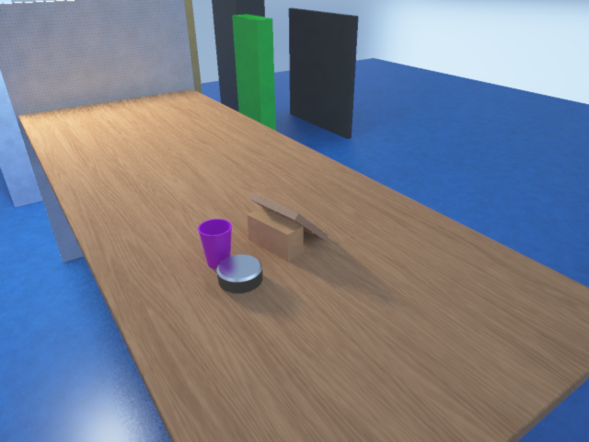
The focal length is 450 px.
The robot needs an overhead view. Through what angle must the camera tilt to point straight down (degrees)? 60°
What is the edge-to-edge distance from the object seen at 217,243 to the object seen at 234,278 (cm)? 1.0cm
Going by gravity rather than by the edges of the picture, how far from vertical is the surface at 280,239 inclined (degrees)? 0°
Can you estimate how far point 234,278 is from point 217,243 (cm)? 8.4cm
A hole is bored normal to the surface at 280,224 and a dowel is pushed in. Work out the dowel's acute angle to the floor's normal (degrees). 1°
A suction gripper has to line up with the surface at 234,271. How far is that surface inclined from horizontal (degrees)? 0°
